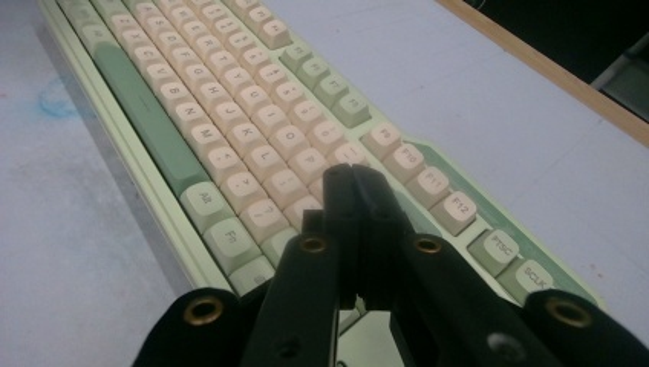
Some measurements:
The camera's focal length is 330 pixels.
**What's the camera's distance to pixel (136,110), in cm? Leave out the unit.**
17.7

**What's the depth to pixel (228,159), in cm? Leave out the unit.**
16.8

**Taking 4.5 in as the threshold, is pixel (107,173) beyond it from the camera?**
Yep.

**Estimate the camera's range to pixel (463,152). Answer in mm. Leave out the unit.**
254

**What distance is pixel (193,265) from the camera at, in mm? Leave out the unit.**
144

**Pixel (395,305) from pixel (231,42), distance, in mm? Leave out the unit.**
203

